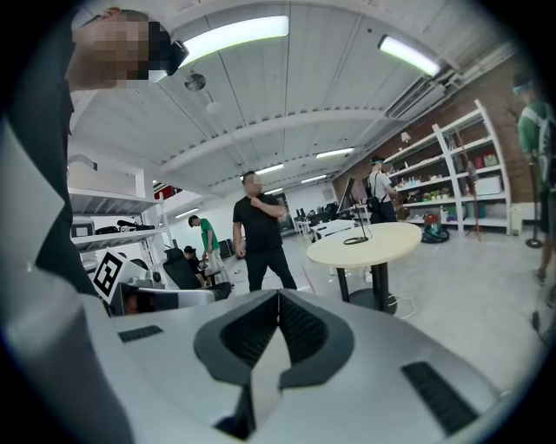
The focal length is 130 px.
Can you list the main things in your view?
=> I can see several people, a pale table, white shelves against a brick wall, ceiling lights, a black-and-white square marker and dark gripper jaws.
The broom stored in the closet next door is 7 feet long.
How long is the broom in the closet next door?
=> 7 feet.
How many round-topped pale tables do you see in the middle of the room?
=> There is one round-topped pale table.
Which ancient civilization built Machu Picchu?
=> Machu Picchu was built by the Inca civilization.
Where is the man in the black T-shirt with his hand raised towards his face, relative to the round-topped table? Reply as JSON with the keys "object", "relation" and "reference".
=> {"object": "man in black T-shirt", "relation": "next to", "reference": "round-topped table"}
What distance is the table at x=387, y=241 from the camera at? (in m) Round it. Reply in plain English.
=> Roughly 0.7 m from the viewpoint.
